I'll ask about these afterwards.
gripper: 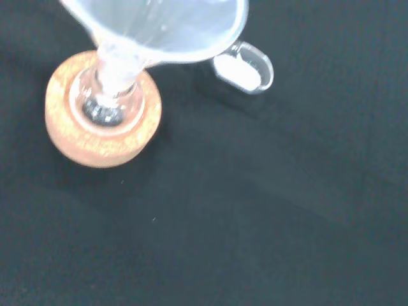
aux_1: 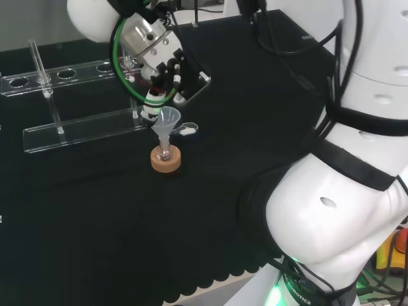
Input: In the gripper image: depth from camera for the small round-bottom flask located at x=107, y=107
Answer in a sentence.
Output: I'd say 260 millimeters.
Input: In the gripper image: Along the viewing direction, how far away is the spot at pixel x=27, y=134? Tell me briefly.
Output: About 277 millimeters.
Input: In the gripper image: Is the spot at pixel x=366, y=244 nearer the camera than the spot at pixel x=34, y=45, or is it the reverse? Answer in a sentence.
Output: That's the spot at pixel x=34, y=45.
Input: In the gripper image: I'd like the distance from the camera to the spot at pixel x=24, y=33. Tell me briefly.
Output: Roughly 296 millimeters.
